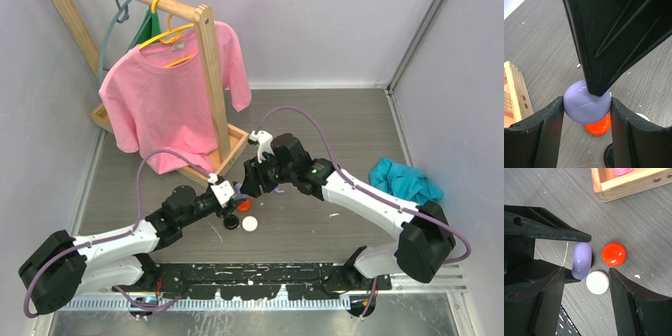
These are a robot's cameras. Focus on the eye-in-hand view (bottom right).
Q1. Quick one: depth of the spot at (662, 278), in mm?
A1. 254 mm.

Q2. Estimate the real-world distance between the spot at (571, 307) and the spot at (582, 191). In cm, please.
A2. 27.7 cm.

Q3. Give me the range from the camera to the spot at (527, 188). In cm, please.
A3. 39.2 cm.

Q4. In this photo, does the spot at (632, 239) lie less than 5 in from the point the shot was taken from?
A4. No.

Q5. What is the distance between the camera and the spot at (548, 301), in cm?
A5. 8.9 cm.

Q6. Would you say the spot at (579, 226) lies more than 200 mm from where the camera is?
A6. Yes.

